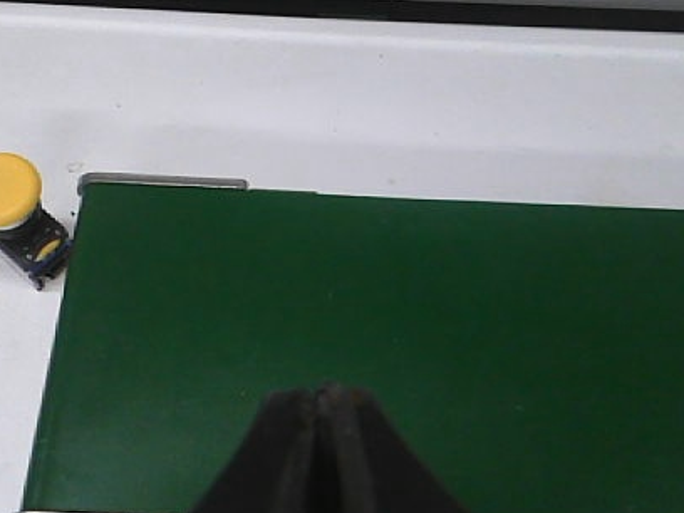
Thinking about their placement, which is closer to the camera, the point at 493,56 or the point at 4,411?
the point at 4,411

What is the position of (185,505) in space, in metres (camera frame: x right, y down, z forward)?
(-0.061, 0.097, 0.320)

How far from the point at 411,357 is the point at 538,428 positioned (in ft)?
0.192

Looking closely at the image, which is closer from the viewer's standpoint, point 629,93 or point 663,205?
point 663,205

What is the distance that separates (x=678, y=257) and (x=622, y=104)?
0.496 ft

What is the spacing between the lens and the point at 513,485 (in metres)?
0.331

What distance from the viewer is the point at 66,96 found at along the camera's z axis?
1.572 feet

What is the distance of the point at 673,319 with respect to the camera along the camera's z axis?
1.199ft

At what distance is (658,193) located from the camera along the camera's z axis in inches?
18.60

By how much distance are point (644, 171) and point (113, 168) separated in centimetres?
30.2

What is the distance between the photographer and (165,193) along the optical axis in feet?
1.242

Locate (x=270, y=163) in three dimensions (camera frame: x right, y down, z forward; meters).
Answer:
(-0.041, -0.053, 0.467)

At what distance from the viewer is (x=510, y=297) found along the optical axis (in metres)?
0.366

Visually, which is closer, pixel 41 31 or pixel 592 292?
pixel 592 292

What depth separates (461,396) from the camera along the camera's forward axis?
0.345m

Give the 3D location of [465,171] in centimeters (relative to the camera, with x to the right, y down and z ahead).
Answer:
(7.0, -4.8, 47.2)

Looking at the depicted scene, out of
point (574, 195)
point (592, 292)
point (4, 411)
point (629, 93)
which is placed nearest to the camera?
point (592, 292)

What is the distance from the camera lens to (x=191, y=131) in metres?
0.473

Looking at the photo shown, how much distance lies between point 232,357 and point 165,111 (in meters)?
0.192

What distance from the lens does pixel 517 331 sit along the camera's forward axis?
1.178 feet

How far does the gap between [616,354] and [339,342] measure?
11.8cm

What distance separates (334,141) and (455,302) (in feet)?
0.498

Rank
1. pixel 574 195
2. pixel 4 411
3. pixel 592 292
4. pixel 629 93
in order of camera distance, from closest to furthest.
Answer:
pixel 592 292
pixel 4 411
pixel 574 195
pixel 629 93
